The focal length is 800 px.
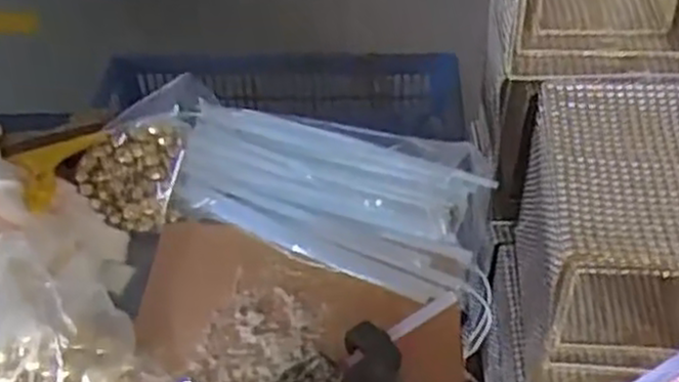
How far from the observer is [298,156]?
944mm

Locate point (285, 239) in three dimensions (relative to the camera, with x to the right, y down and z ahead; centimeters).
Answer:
(-5.8, 5.1, 85.5)

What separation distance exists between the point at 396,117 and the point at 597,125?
96.0cm

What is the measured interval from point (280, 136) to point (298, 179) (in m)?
0.074

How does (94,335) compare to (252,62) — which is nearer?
(94,335)

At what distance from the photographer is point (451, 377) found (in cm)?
73.0

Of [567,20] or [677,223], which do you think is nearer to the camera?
[677,223]

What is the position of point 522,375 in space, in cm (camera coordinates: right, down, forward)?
(21.7, 21.9, 94.9)

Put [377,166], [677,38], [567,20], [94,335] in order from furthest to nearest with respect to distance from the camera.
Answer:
[567,20] > [677,38] > [377,166] > [94,335]

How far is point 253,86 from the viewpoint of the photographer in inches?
68.54

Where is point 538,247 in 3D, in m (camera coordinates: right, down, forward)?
(0.253, 0.072, 1.017)

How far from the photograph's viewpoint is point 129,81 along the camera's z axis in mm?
1758

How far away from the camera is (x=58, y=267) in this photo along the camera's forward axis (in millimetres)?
771

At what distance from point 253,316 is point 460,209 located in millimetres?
281

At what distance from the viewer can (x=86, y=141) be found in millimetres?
932

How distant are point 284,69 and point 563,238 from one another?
3.430 ft

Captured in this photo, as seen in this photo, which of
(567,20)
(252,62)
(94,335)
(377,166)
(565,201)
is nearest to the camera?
(94,335)

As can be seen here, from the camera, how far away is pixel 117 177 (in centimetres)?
91.7

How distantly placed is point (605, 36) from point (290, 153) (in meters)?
0.439

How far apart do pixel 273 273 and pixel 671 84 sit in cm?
52.1

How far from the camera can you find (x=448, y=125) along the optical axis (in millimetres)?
1862

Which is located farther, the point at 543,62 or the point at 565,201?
the point at 543,62

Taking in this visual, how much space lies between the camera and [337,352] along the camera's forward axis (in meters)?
0.749
